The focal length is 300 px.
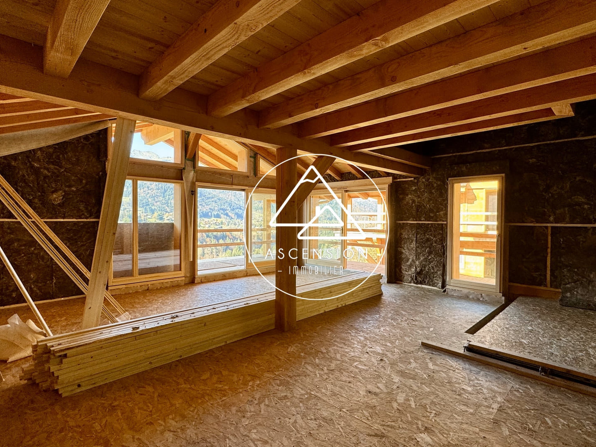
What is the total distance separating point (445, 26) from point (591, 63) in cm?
107

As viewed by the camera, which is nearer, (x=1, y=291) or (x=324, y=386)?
(x=324, y=386)

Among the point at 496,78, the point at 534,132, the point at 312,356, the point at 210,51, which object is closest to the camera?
the point at 210,51

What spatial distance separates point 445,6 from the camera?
1436mm

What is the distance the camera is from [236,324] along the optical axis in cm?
365

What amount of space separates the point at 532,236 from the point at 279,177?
4.48m

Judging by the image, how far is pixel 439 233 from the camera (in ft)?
19.4

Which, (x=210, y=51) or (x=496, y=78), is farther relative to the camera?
(x=496, y=78)

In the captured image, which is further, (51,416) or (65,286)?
(65,286)

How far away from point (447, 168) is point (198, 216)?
5.30 m

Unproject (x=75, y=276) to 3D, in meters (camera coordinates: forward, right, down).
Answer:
(3.71, -2.58, 0.62)

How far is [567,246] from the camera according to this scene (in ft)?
14.9

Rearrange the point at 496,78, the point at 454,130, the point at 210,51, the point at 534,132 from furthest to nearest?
the point at 534,132, the point at 454,130, the point at 496,78, the point at 210,51

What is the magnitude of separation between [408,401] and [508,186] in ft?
14.7

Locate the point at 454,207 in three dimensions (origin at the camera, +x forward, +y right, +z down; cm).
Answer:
(574, 308, -31)

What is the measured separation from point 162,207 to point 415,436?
6.04 m

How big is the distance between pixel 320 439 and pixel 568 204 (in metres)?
5.24

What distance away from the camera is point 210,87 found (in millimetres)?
2874

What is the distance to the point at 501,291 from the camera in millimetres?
5107

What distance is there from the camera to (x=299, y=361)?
306 cm

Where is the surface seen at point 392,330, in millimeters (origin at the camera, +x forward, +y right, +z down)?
(3871, 1243, 1397)

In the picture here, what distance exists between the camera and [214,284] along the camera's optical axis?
6647 millimetres

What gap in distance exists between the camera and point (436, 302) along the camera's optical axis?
16.8 ft
